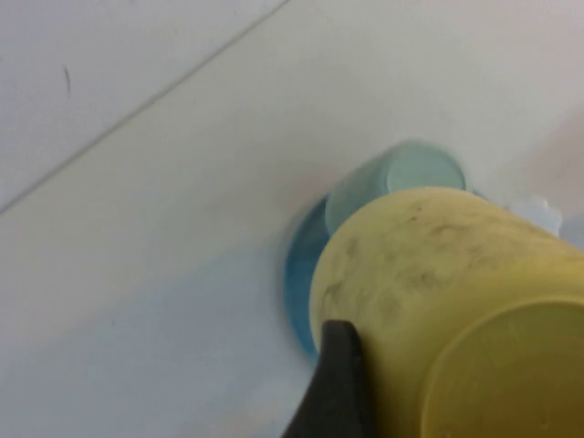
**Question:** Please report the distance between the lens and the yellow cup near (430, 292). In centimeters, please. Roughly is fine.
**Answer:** 12 cm

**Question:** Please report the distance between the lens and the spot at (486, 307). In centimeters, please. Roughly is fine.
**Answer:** 11 cm

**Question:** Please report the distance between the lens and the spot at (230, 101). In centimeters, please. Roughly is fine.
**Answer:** 47 cm

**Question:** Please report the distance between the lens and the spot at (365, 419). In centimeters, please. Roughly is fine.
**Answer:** 8 cm

